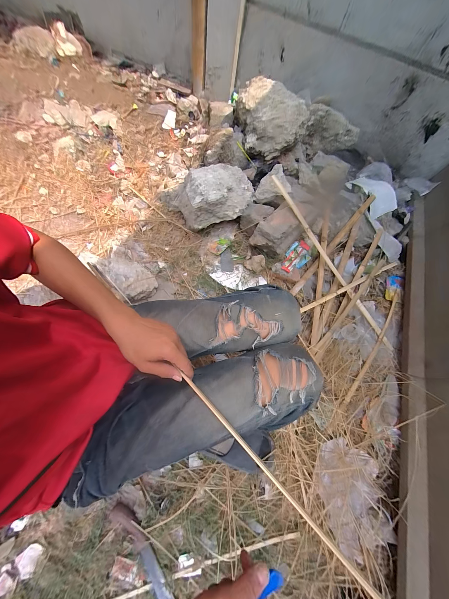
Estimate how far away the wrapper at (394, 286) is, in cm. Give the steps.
Endpoints: (391, 275), (391, 301)
Real size ≈ 12.7 cm
Size in the image = 301 − 275 = 26 px
Focal length ≈ 190 px
Distance from the camera = focal length × real size ÷ size in the image = 190 × 12.7 ÷ 26 = 92.8 cm
